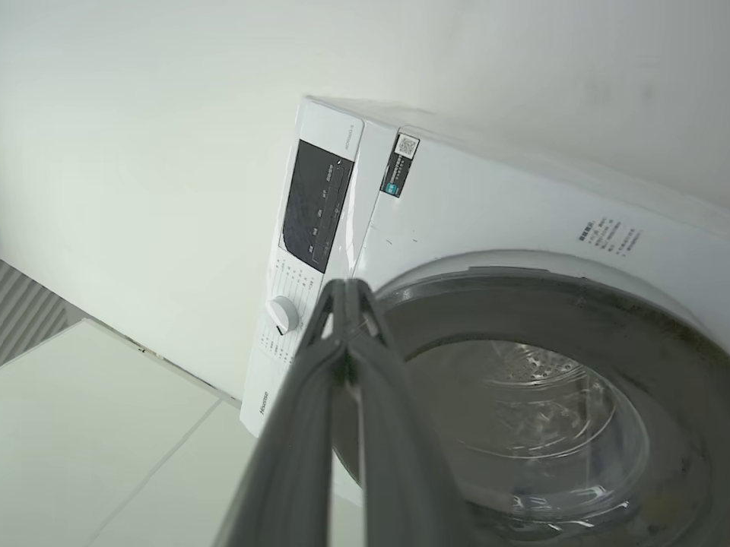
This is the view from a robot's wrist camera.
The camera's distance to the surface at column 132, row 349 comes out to 73in.
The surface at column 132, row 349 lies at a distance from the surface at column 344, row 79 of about 67in.
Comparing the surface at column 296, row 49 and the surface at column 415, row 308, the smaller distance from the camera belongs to the surface at column 415, row 308.
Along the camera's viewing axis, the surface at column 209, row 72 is 45in out.
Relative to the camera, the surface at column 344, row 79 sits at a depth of 40in.
